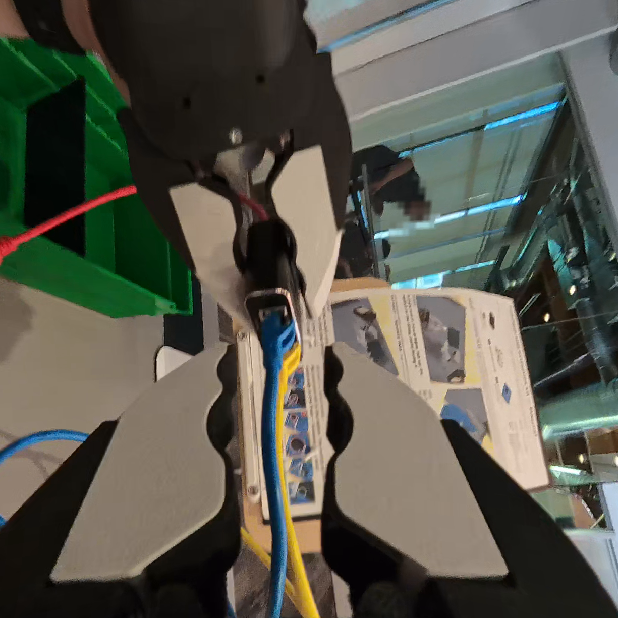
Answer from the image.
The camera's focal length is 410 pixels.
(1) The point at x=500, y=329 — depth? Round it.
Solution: Estimated at 25 in.
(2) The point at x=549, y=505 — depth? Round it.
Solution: Estimated at 142 in.
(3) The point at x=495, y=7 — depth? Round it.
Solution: Estimated at 128 in.
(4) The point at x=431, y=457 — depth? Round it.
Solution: Estimated at 3 in.
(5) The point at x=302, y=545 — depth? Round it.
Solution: Estimated at 17 in.
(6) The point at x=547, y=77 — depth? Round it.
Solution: Estimated at 134 in.
